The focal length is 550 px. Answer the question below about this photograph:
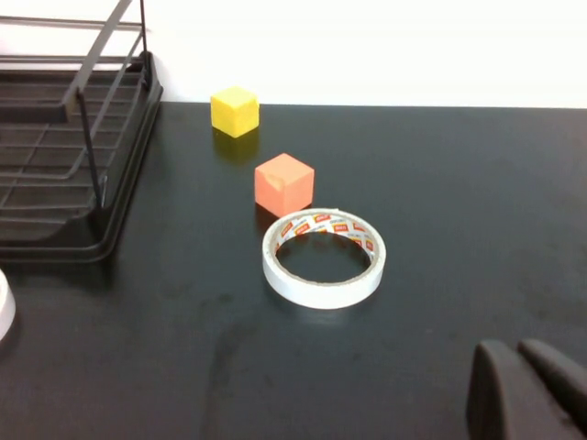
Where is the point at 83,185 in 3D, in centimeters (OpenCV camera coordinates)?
(-17.4, -3.9, 46.8)

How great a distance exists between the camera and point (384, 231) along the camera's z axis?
1.513 ft

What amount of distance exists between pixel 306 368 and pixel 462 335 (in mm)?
111

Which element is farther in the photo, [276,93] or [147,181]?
[276,93]

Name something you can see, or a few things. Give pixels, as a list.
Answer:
- rack [74, 211]

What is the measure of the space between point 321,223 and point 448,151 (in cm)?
18.7

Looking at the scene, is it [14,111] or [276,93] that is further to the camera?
[276,93]

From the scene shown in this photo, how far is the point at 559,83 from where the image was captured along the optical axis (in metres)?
0.63

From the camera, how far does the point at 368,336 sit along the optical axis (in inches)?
14.78

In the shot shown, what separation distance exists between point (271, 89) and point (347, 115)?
0.300 feet

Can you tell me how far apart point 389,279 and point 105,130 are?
311 mm

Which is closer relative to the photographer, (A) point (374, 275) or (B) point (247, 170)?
(A) point (374, 275)

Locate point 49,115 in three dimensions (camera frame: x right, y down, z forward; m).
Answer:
(-0.148, -0.072, 0.344)

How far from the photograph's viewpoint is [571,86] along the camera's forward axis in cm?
63.6

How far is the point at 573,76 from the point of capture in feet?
2.06

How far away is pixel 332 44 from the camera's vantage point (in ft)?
1.95

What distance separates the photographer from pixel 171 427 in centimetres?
32.0

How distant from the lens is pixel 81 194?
466 millimetres
